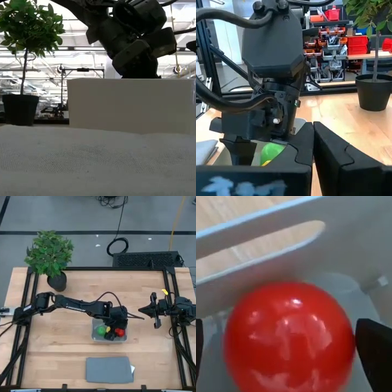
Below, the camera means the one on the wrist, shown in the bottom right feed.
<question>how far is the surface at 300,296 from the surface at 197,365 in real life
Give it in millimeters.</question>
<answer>Straight-line distance, the surface at 197,365 to the surface at 300,296: 45 millimeters.</answer>
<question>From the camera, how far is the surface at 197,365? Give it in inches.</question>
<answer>The camera is separated from the surface at 197,365 by 3.8 inches.</answer>
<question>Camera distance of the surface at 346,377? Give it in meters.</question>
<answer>The range from the camera to the surface at 346,377 is 0.110 meters.</answer>
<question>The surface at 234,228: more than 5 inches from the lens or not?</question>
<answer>No</answer>
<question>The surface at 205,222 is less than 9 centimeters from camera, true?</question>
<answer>No</answer>
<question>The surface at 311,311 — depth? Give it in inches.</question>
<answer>The camera is separated from the surface at 311,311 by 4.2 inches.</answer>
